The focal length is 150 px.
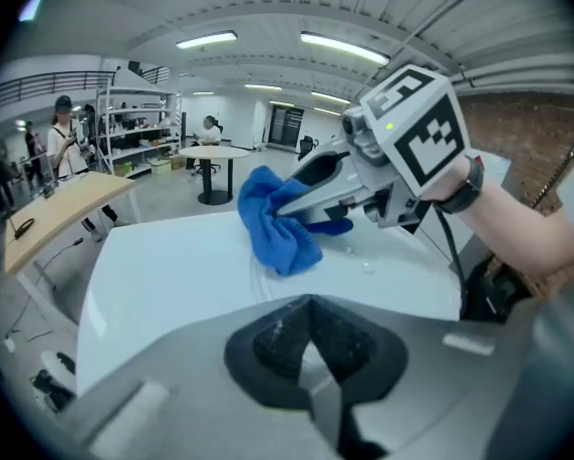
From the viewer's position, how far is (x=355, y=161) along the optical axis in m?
0.116

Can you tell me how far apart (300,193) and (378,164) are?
0.077 metres

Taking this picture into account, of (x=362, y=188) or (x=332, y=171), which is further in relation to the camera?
(x=332, y=171)

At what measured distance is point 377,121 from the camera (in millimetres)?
86

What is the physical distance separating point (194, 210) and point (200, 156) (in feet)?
2.637

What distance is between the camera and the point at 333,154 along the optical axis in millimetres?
147

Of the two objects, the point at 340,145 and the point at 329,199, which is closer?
the point at 329,199

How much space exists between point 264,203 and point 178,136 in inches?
187.20

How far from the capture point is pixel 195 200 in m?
2.192

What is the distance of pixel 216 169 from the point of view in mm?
3384

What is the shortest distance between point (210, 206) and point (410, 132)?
95.97 inches

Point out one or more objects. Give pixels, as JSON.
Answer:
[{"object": "plate", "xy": [368, 262]}, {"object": "cloth", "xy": [276, 234]}]

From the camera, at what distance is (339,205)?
128 mm

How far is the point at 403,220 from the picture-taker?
0.465 ft

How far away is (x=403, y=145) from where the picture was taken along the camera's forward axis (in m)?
0.076

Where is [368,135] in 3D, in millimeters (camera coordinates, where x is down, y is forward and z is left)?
(-83, 106, -71)

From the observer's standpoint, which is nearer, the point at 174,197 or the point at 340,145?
the point at 340,145

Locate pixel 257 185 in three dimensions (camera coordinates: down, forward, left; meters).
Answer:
(-0.047, 0.154, 0.032)
